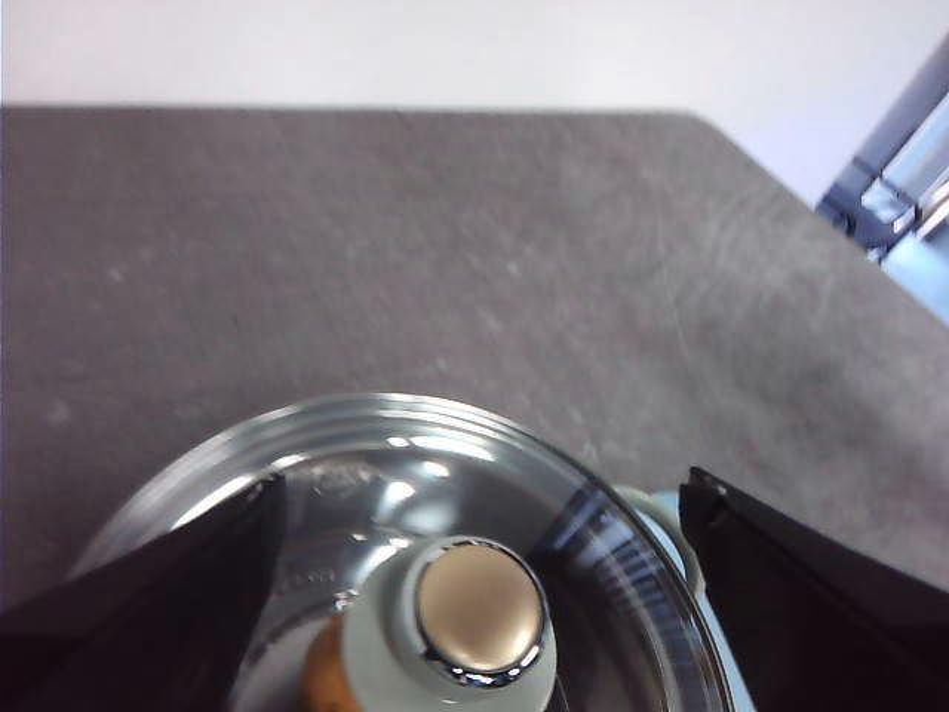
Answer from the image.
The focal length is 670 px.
Please report the distance between the lens and the lid at <402, 491>. Reply in plain English.
Answer:
In this image, the depth of the lid at <402, 491> is roughly 0.334 metres.
What gripper opening do I need for the pale green knob at <475, 614>? Reply in plain English.
Answer:
The real-world width of the pale green knob at <475, 614> is close to 0.040 metres.
Which lies at the greater depth: the potato at <322, 672> or the pale green knob at <475, 614>? Reply in plain English.
Answer:
Of the two, the potato at <322, 672> and the pale green knob at <475, 614>, the farther is the potato.
